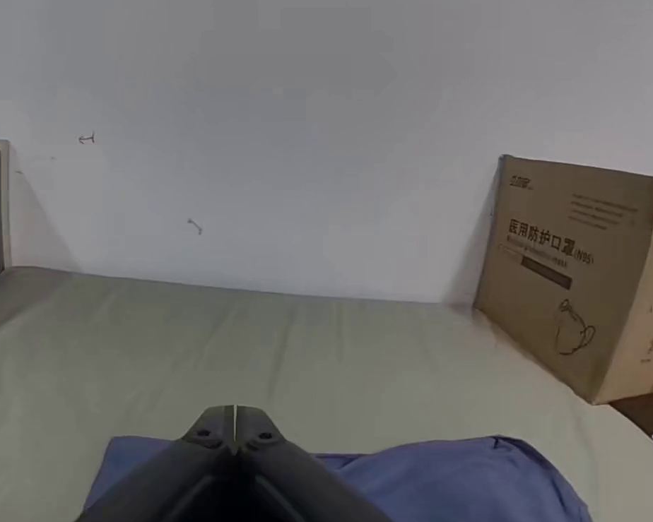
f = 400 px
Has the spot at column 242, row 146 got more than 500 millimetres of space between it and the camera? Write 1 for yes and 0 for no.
1

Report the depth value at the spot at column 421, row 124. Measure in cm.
113

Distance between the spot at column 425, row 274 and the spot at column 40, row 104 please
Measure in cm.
127

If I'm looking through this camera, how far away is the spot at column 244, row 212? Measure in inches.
43

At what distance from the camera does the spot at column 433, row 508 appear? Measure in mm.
453

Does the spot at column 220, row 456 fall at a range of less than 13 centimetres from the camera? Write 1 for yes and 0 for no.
1

